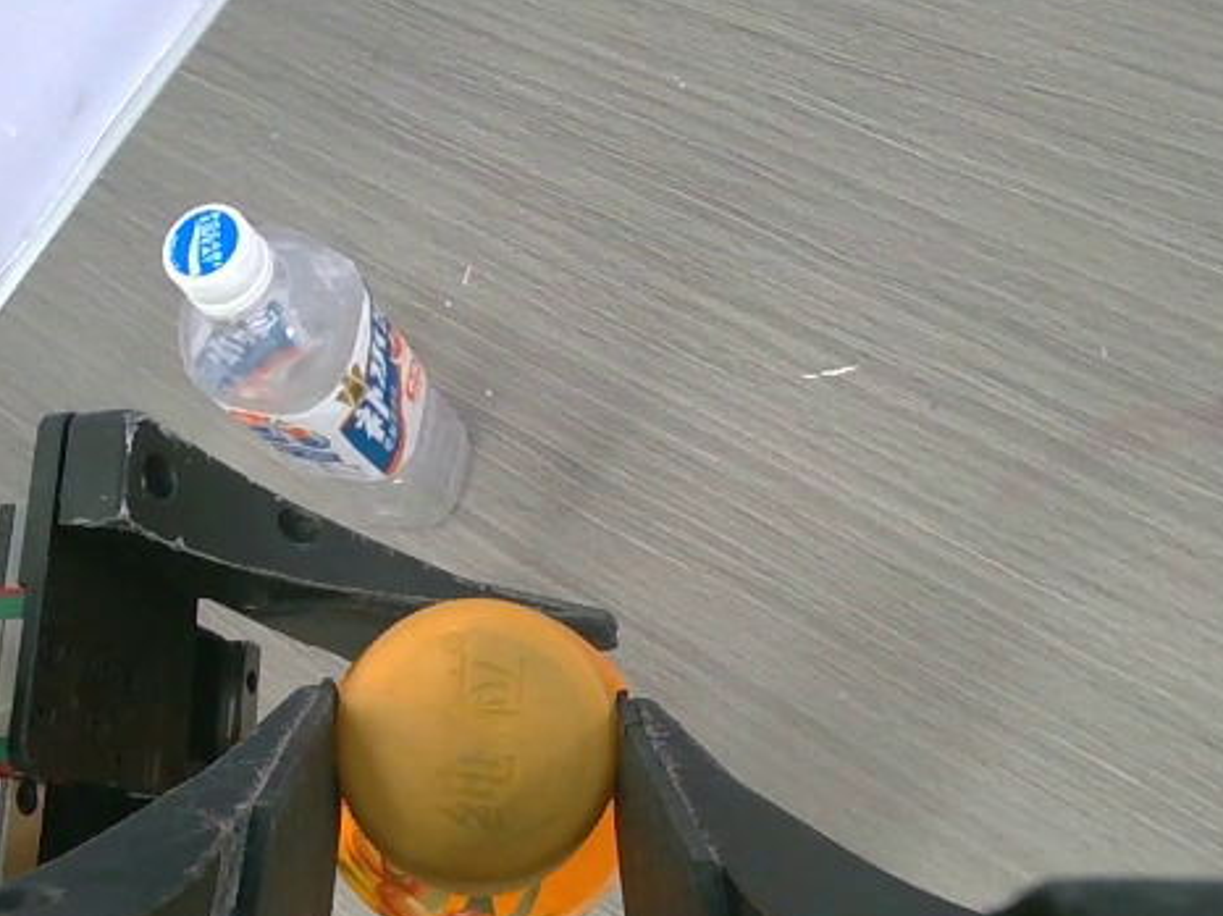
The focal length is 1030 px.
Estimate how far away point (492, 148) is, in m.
0.534
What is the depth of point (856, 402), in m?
0.455
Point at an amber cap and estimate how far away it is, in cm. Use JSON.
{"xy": [478, 709], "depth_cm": 13.2}
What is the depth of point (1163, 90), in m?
0.452
